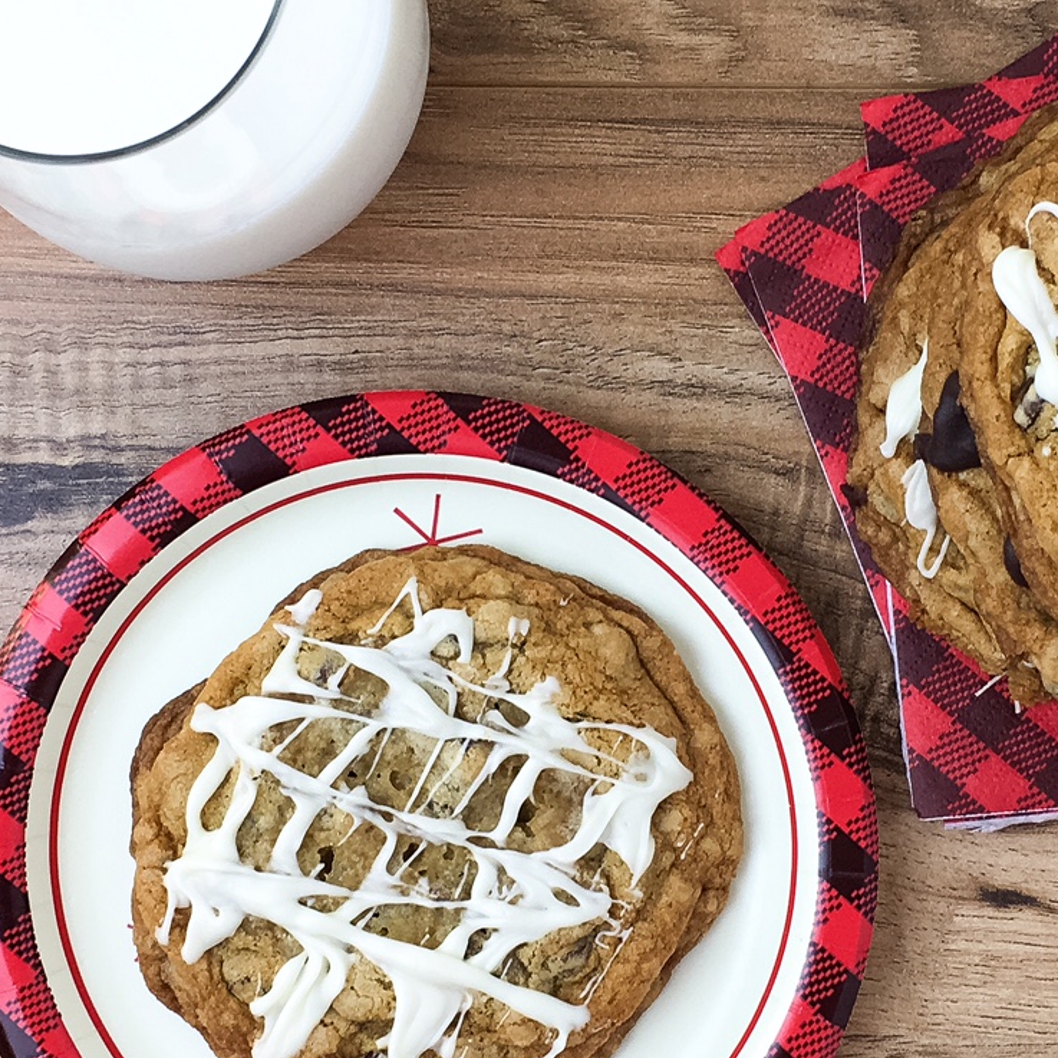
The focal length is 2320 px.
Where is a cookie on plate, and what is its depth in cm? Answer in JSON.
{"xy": [429, 833], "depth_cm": 43.0}
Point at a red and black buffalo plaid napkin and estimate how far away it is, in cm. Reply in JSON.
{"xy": [972, 122], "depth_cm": 46.4}
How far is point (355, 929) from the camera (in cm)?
42.6
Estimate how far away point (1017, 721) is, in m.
0.456
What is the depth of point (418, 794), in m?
0.433
